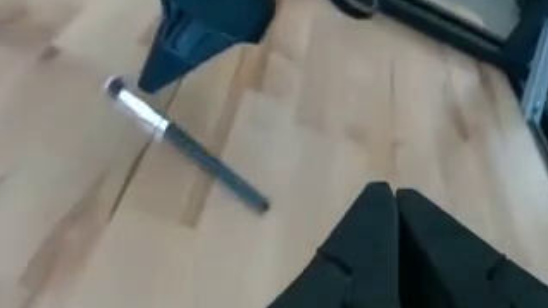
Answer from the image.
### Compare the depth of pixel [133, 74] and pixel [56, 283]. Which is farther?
Pixel [133, 74]

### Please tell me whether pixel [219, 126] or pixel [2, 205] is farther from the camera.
Pixel [219, 126]

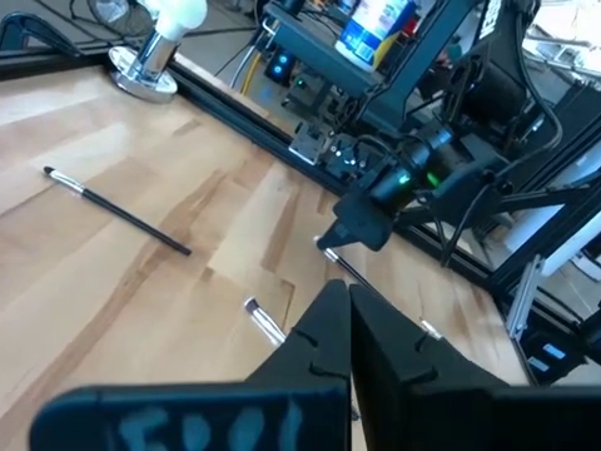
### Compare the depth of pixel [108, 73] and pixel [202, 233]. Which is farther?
Pixel [108, 73]

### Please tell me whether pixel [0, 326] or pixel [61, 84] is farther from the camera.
Pixel [61, 84]

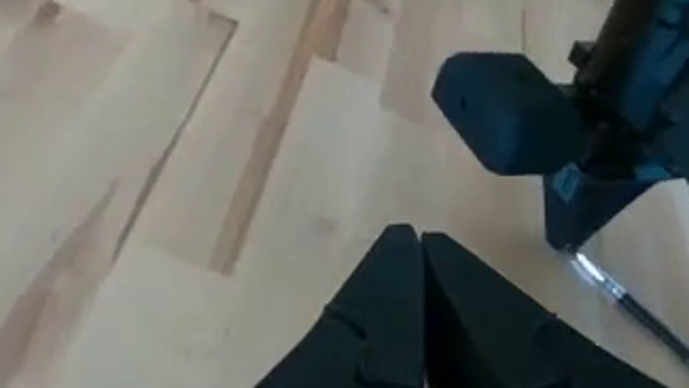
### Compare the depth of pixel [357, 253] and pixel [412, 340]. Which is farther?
Pixel [357, 253]

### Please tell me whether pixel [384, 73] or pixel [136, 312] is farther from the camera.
Pixel [384, 73]

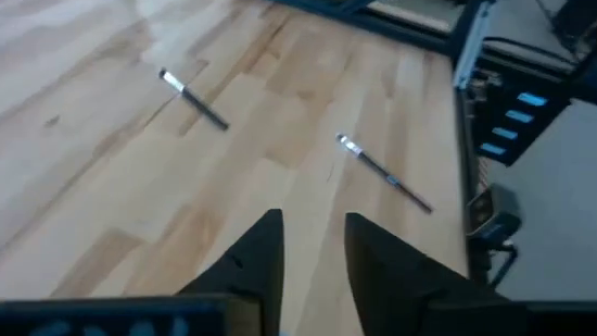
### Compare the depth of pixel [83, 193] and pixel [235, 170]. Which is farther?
Pixel [235, 170]

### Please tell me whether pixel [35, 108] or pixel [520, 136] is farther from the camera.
Pixel [520, 136]

